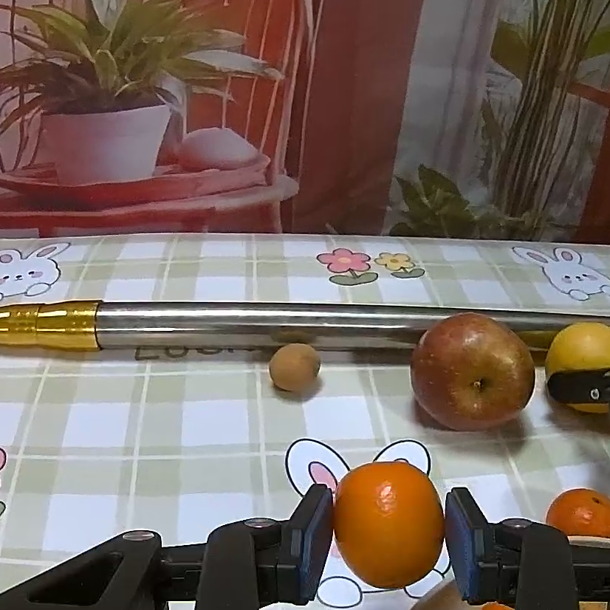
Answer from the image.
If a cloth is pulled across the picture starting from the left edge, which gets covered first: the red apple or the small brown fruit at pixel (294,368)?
The small brown fruit
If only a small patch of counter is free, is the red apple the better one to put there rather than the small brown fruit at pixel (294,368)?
No
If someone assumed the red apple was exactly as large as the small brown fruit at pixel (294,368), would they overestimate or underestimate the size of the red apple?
Underestimate
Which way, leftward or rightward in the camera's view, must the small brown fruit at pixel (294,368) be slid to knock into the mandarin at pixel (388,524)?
Rightward
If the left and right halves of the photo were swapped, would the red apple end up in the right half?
No
